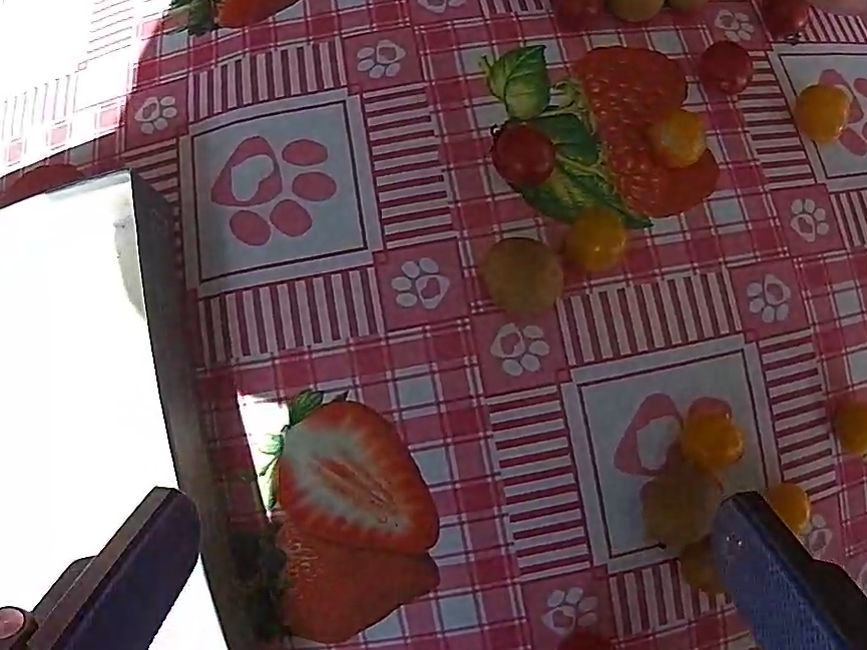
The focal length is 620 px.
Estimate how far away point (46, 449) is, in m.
0.199
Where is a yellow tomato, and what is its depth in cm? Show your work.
Location: (598, 239)
Edge pixels: (595, 206), (595, 271)
Apparent size = 271 - 206 = 65 px
True size ≈ 2.2 cm
Distance = focal length * true size / apparent size = 620 * 2.2 / 65 = 21.0 cm
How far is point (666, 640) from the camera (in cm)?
19.0
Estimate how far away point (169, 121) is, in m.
0.227
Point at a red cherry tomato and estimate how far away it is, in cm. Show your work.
Location: (521, 153)
Edge pixels: (498, 130), (546, 177)
Apparent size = sqrt((546 - 498)^2 + (177 - 130)^2) = 67 px
True size ≈ 2.3 cm
Distance = focal length * true size / apparent size = 620 * 2.3 / 67 = 21.3 cm
